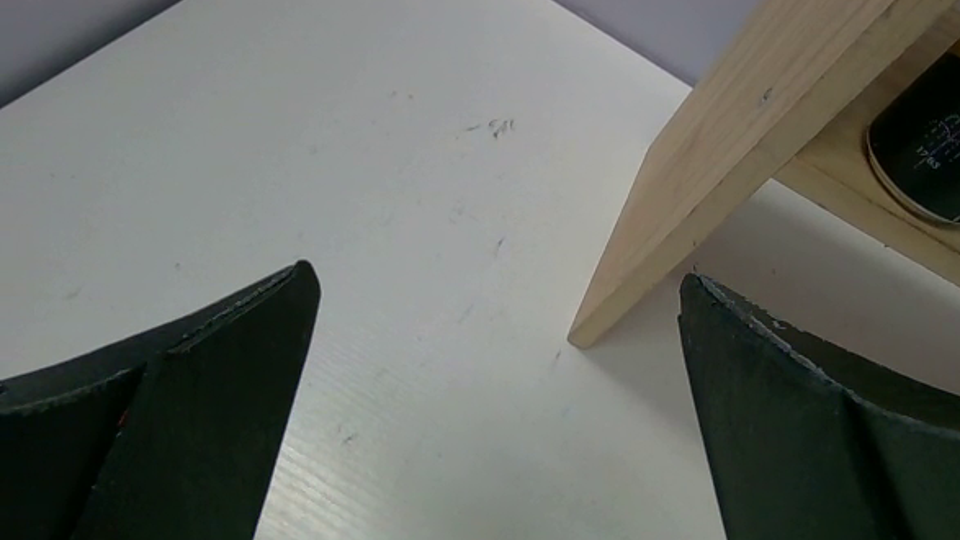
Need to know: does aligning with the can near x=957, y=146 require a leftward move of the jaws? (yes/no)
no
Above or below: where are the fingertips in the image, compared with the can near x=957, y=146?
below
